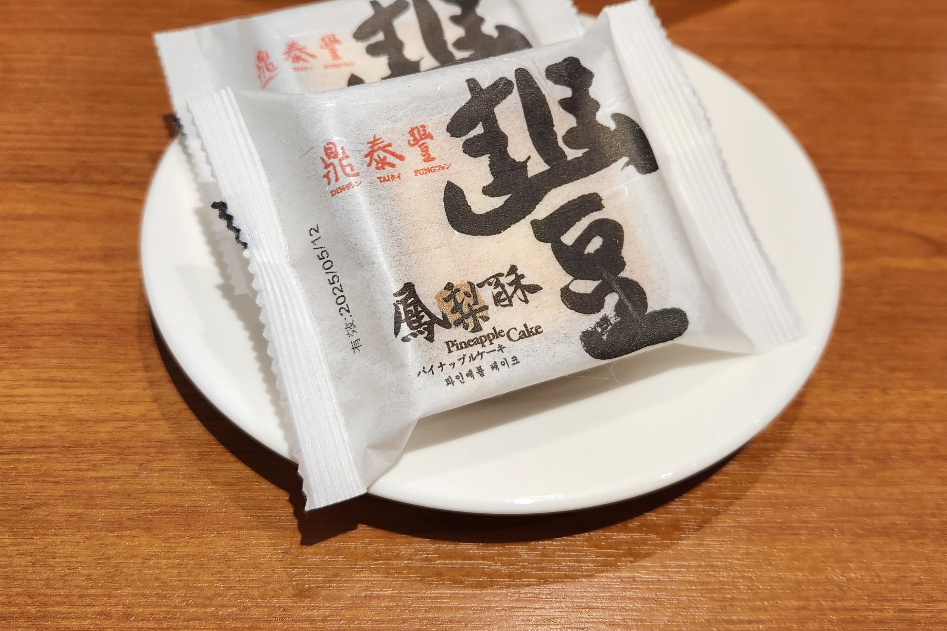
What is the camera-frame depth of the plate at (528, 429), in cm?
21.9
